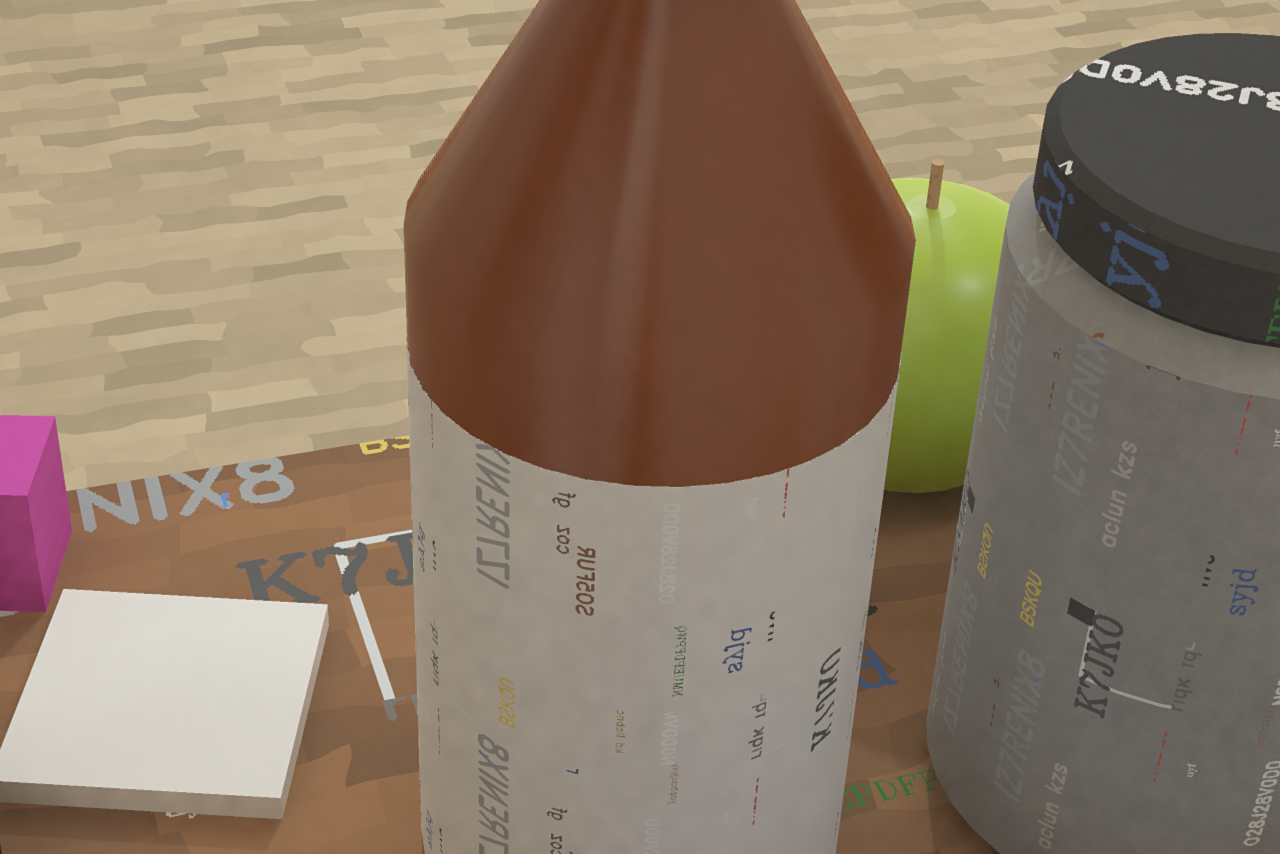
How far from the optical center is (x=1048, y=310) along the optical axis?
32.0cm

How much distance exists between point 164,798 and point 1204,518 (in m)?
0.184

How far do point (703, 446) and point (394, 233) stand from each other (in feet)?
6.090

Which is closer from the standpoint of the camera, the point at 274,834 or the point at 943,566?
the point at 274,834

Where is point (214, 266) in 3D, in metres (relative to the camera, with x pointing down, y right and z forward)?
(-0.150, -0.398, 2.049)

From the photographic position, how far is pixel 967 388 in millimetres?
428

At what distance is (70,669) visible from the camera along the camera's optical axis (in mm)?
404

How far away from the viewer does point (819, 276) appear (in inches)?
10.81

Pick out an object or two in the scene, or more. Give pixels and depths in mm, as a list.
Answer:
- tile (165, 704): 398 mm

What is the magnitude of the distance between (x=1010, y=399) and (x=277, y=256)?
178.3cm

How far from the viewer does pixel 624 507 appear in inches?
11.13

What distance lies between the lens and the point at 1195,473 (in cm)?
31.4

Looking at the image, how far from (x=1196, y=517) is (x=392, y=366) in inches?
64.58

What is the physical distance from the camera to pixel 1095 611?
1.101 ft

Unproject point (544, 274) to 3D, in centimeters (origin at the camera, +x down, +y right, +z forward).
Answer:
(-1.9, -1.2, 27.1)

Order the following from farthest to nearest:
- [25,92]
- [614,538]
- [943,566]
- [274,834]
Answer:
[25,92], [943,566], [274,834], [614,538]

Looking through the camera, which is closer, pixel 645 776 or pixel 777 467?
pixel 777 467

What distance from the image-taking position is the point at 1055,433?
0.327m
